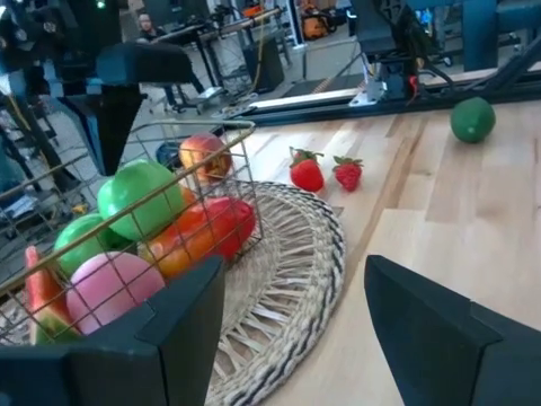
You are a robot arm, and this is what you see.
By how much should the gripper move forward to bring its tips level with the woven tray at (285,277) (meters)?
0.190 metres.
In gripper-forward terms, how far away is the apple at (142,175) from the tips (meters)?
0.200 metres.
Based on the wrist camera, what up or down move of the end effector aligns it with the woven tray at (285,277) (meters)?
Down 0.115 metres.
